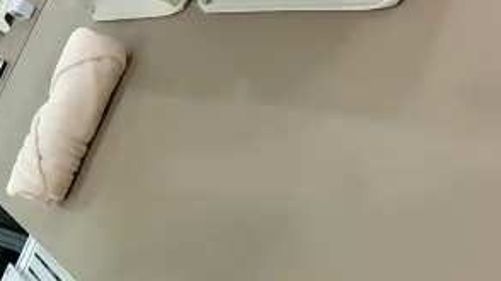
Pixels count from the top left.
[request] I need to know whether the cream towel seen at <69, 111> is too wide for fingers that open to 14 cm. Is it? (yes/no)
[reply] no
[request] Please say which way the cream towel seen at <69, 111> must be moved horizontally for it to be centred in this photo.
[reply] right
